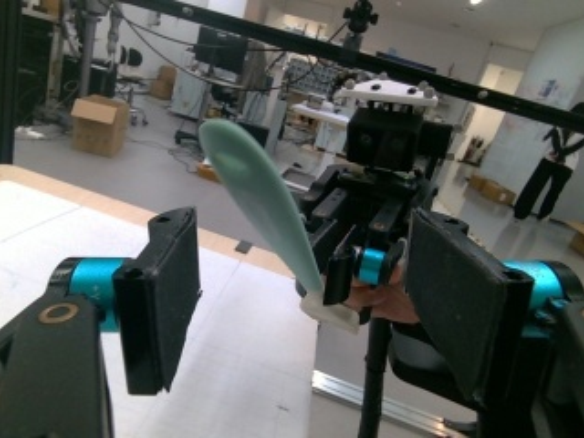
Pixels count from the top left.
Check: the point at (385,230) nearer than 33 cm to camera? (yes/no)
Yes.
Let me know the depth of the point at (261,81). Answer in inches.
143.7 in.
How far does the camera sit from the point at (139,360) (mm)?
78 mm.
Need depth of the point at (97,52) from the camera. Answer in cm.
327.3 cm.
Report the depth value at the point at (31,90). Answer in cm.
296.1 cm.
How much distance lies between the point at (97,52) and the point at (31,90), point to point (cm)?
64.6 cm.
